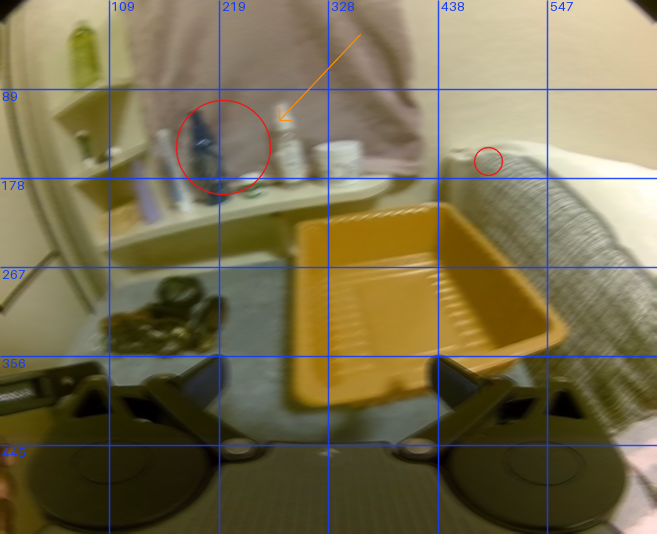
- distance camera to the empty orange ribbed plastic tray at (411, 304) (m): 0.343
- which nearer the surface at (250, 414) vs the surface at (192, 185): surface at (250, 414)
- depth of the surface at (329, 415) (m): 0.244
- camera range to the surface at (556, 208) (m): 0.247
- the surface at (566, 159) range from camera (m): 0.343
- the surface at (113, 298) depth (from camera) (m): 0.449
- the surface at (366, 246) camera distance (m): 0.410
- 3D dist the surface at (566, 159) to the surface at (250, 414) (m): 0.551
